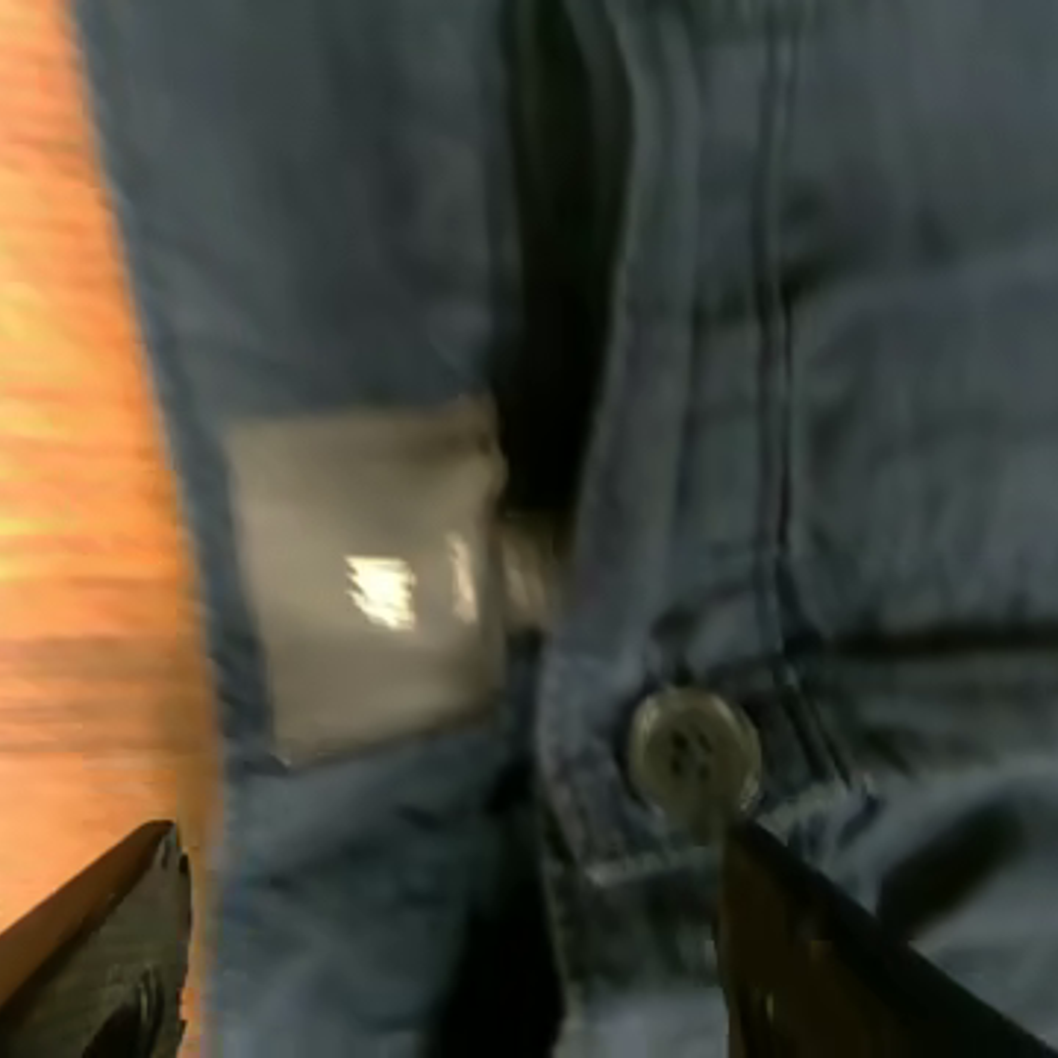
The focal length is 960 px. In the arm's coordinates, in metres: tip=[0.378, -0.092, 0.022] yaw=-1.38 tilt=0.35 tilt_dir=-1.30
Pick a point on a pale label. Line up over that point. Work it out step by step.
Pale label: at (365, 577)
Where the gripper would land: (375, 709)
Error right in the image ≈ 0.000 m
Error up in the image ≈ 0.018 m
Image right, in the arm's axes = (cos(yaw), sin(yaw)) = (cos(-1.38), sin(-1.38)) = (0.190, -0.982)
Image up, in the arm's axes = (-sin(yaw), cos(yaw)) = (0.982, 0.190)
Move = error right × image right + error up × image up = 0.000 × (0.190, -0.982) + 0.018 × (0.982, 0.190) = (0.018, 0.003) m
New position = tip + move = (0.378, -0.092) + (0.018, 0.003) = (0.396, -0.089) m
Distance to move = √(0.018² + 0.003²) = 0.018 m
Lined up before moving (within 0.02 m)? 0.018 < 0.02, so yes
